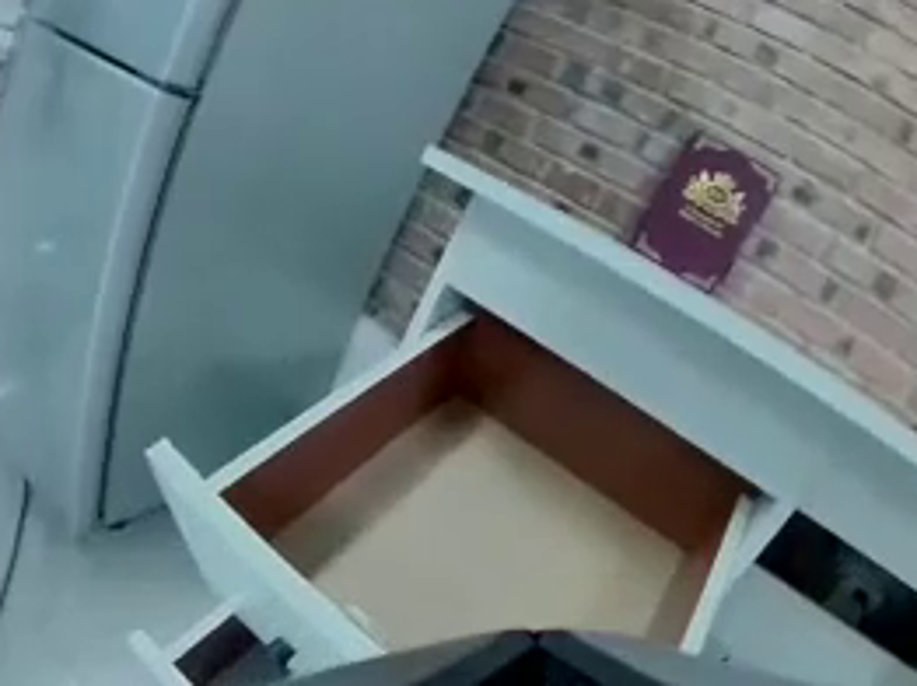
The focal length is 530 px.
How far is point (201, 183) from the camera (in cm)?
53.8
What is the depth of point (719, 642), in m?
0.79
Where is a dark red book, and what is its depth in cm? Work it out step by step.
Pixel: (712, 197)
Endpoints: (658, 184), (746, 235)
Size in pixels = √((746 − 658)² + (235 − 184)²) = 102 px
Physical size ≈ 15.7 cm
Distance from the camera = focal length × physical size / size in pixels = 530 × 15.7 / 102 = 81.6 cm
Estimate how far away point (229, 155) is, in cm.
54.8
